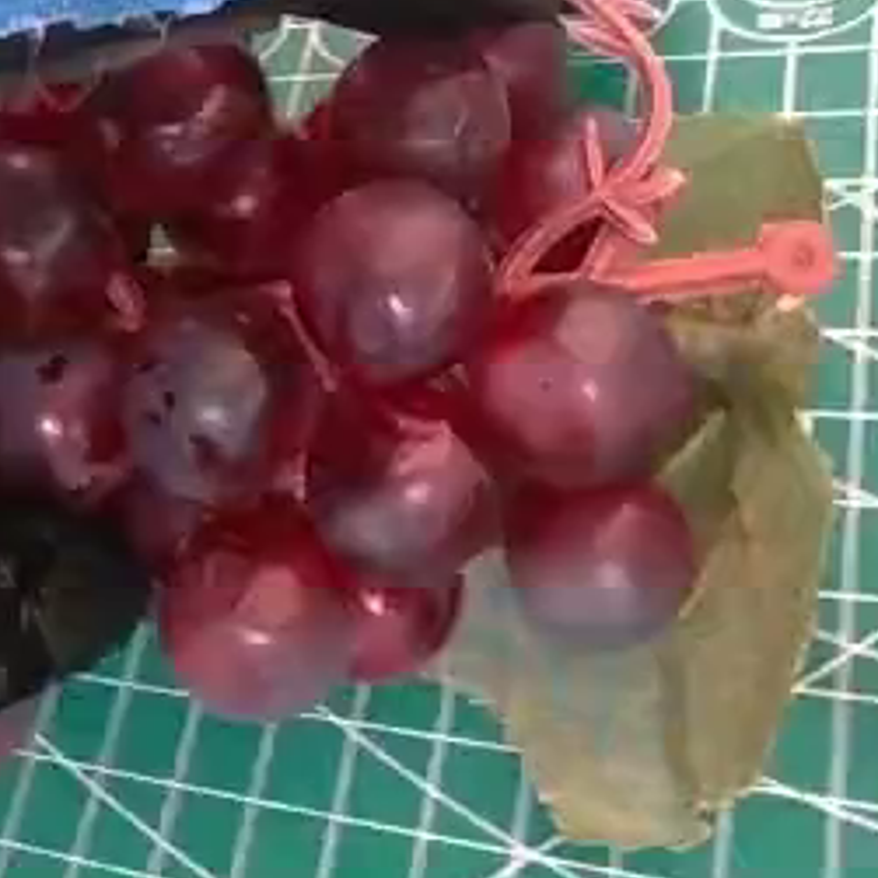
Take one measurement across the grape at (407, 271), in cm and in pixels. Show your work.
True size ≈ 1.6 cm
Edges: (311, 327), (478, 231)
Size in pixels = √((478 - 311)² + (327 - 231)²) = 193 px
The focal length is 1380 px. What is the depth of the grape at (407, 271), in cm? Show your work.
Distance from the camera = focal length × true size / size in pixels = 1380 × 1.6 / 193 = 11.4 cm
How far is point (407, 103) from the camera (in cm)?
12.0
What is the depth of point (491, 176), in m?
0.123
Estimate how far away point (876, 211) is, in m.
0.156
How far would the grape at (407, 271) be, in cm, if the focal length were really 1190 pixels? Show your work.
Distance from the camera = focal length × true size / size in pixels = 1190 × 1.6 / 193 = 9.9 cm
